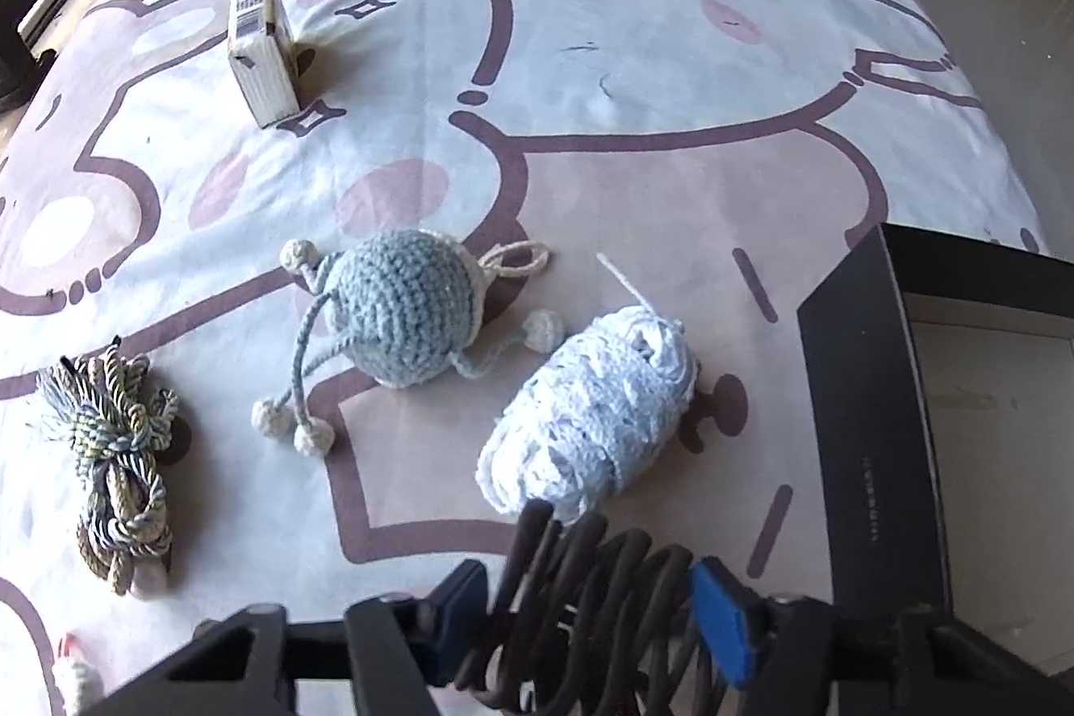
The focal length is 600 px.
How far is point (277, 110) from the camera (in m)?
0.237
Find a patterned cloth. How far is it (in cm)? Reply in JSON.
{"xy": [702, 99], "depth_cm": 27.3}
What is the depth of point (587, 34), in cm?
28.0
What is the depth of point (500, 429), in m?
0.187
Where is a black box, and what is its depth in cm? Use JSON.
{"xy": [1011, 471], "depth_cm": 23.7}
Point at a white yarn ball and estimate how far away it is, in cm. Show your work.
Location: (590, 420)
Endpoints: (501, 513), (680, 326)
Size in pixels = √((680 - 501)² + (513 - 326)²) = 259 px
Actual size ≈ 8.2 cm
Distance from the camera = focal length × actual size / size in pixels = 600 × 8.2 / 259 = 19.0 cm
